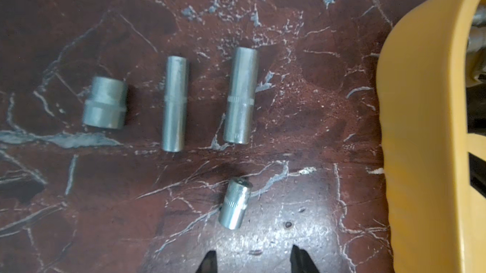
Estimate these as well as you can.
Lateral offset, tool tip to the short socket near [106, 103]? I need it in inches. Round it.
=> 3 inches to the left
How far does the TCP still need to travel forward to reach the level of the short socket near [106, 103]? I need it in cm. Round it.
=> approx. 5 centimeters
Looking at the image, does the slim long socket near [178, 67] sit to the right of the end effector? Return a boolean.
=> false
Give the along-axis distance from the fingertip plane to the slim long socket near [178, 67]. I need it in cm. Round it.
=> approx. 6 centimeters
